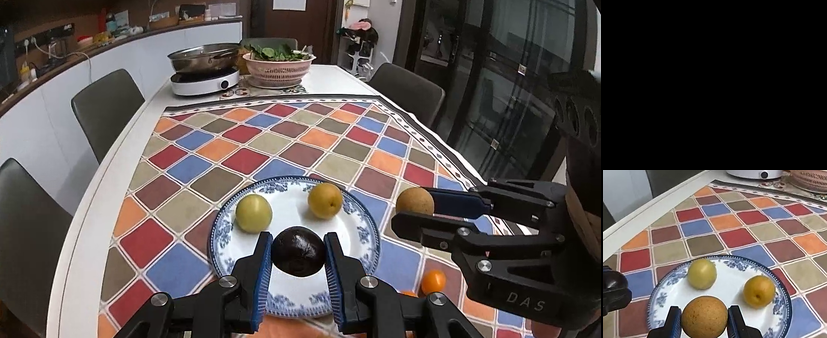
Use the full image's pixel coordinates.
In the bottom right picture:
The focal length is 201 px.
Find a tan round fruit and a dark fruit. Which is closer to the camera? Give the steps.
Tan round fruit: pixel (704, 318), depth ~ 10.2 cm
Dark fruit: pixel (610, 280), depth ~ 14.5 cm
Compare the depths: 10.2 < 14.5
Answer: tan round fruit
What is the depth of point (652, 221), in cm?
53.9
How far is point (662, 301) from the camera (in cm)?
31.0
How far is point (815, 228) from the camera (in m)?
0.454
